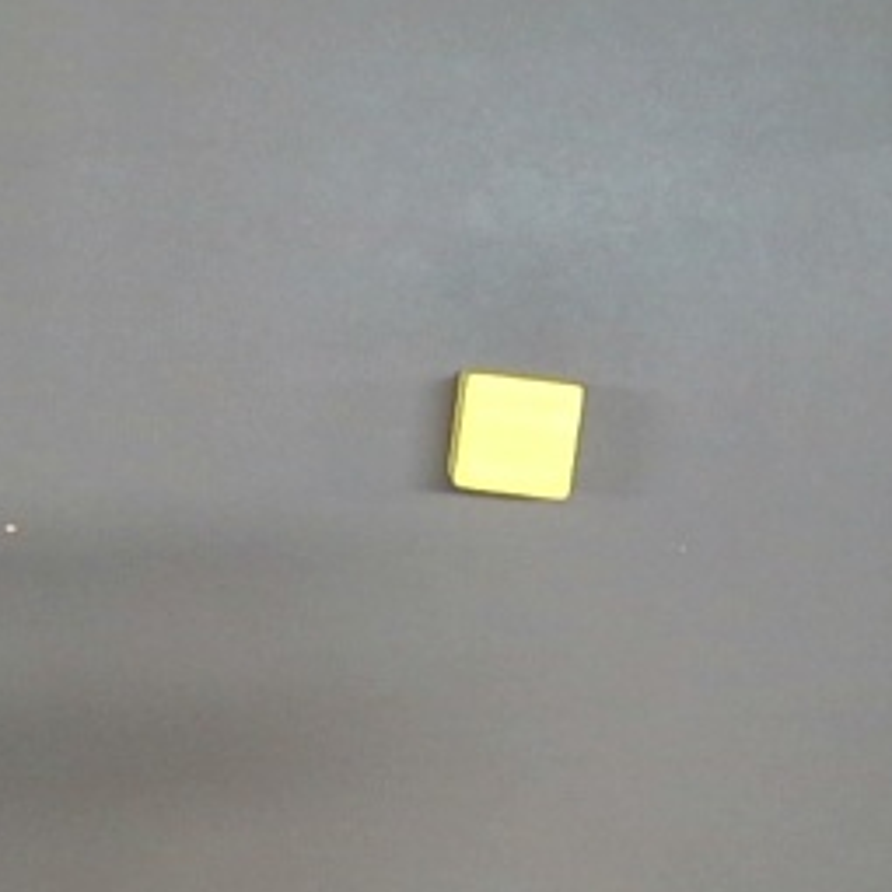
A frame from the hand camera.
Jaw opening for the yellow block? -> 5.2 cm
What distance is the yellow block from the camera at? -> 58.1 cm
